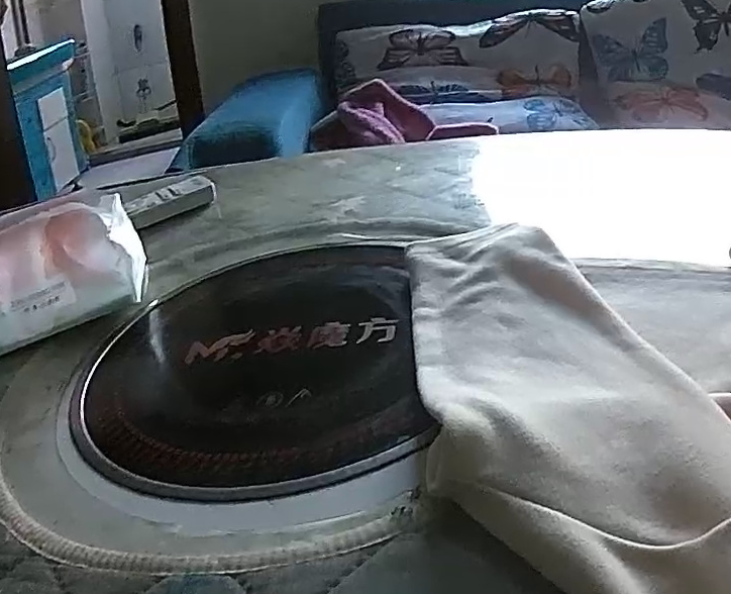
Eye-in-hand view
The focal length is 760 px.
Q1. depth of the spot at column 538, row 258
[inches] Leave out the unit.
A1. 15.0

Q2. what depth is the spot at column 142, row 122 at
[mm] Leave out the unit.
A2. 4364

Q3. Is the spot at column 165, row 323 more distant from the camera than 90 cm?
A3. No

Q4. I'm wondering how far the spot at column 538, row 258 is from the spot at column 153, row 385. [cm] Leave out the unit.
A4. 20.8

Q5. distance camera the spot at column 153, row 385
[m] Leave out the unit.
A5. 0.376

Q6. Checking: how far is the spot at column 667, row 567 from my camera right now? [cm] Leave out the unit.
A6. 19.3

